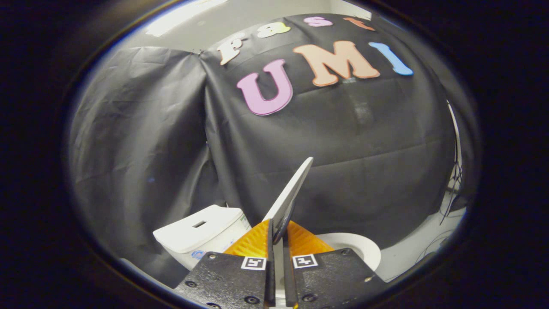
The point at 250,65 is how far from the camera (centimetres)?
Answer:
The distance between the lens and the point at 250,65 is 65.4 cm.
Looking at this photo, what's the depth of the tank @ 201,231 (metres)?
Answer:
In camera coordinates, the tank @ 201,231 has a depth of 0.338 m.
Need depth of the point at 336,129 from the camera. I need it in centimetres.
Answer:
Along the camera's viewing axis, the point at 336,129 is 49.8 cm out.
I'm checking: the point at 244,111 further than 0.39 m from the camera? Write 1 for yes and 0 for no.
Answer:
1
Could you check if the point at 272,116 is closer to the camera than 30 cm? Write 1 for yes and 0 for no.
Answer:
0
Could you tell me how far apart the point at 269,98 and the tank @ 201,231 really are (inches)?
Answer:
A straight line from the point at 269,98 to the tank @ 201,231 would be 28.3 in long.
